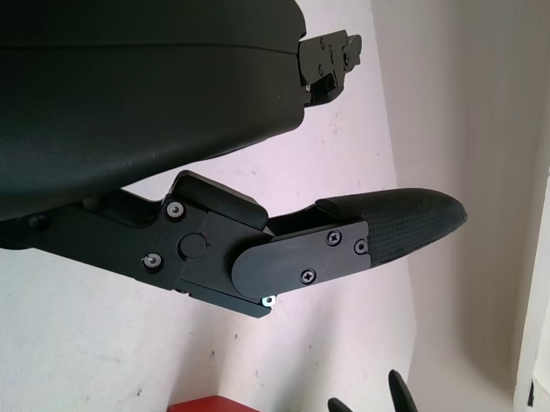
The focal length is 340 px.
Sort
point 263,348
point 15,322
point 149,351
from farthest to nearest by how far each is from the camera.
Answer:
point 263,348 > point 149,351 > point 15,322

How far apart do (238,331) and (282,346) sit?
73 mm

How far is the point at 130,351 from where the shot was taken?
0.177m

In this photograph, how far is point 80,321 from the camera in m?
0.155

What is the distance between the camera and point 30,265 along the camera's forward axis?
5.44 inches

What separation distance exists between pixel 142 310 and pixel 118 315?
0.55 inches

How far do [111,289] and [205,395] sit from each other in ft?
0.352

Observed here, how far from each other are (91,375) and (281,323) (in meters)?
0.171

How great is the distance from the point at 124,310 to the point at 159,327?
0.087ft

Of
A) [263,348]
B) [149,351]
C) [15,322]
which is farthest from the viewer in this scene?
[263,348]

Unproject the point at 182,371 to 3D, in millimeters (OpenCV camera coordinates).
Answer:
(-56, 100, 208)

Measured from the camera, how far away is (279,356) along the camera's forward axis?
30.3cm

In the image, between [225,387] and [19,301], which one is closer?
[19,301]

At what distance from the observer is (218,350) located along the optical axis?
0.235 meters

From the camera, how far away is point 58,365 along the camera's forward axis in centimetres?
14.8

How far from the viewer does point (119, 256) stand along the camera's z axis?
0.074 m

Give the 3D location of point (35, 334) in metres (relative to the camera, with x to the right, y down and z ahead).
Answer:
(-0.099, 0.053, 0.141)

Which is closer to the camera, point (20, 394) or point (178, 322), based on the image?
point (20, 394)

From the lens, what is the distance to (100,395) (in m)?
0.164

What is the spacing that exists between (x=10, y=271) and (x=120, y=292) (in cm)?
5.0

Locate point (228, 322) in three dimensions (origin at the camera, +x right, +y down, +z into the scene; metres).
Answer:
(-0.033, 0.082, 0.244)

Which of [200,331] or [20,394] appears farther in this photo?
[200,331]

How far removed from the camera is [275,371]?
0.299 m
